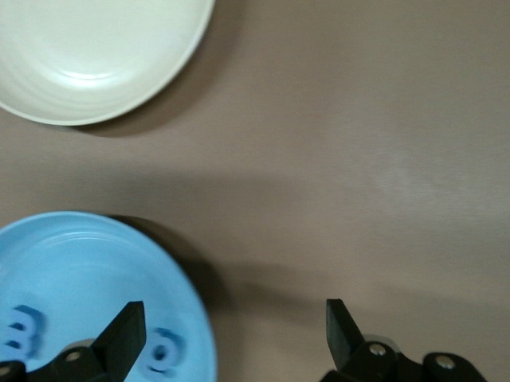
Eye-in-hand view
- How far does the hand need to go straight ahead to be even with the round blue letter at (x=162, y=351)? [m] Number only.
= 0.045
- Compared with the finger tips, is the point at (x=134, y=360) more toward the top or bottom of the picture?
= bottom
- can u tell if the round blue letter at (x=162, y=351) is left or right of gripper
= left
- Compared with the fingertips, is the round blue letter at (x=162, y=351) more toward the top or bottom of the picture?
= bottom
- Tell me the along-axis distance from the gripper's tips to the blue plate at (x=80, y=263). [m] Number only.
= 0.061
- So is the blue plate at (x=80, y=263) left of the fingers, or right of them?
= left
